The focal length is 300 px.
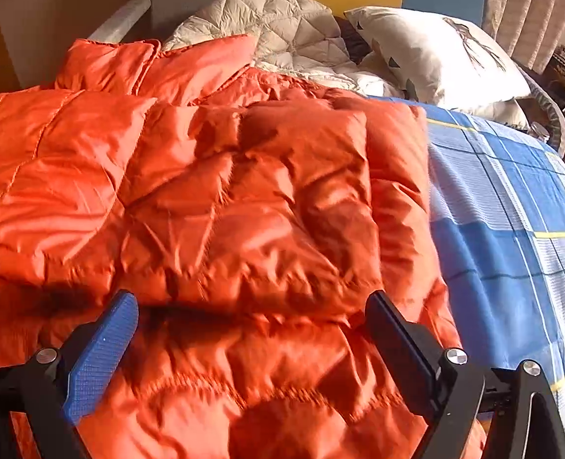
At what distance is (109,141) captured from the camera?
0.489 feet

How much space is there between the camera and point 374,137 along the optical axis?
0.180 m

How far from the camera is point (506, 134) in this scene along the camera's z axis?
0.347 metres

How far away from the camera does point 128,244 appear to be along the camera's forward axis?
0.414ft

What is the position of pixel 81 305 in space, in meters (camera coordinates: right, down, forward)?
(-0.099, 0.040, 0.124)

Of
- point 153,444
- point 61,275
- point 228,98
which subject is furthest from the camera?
point 228,98

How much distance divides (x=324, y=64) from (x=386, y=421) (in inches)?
26.82

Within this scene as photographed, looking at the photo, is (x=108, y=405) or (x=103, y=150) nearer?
(x=108, y=405)

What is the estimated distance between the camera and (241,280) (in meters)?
0.121

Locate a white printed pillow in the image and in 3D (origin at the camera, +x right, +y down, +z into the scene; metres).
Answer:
[439,52], at (0.336, -0.356, 0.487)

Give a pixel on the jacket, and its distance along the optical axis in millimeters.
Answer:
[174, 199], 141 millimeters

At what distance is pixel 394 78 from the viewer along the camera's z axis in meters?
0.555

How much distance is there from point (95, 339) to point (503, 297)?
26.9cm

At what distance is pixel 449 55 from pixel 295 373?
661 millimetres

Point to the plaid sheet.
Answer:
(522,218)

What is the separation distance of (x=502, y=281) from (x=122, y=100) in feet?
1.056

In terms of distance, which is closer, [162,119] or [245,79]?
[162,119]

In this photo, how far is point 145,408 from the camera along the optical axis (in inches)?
4.04

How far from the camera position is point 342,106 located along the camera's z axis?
7.81 inches

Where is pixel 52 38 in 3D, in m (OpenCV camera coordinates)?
(-1.009, -0.849, 0.854)
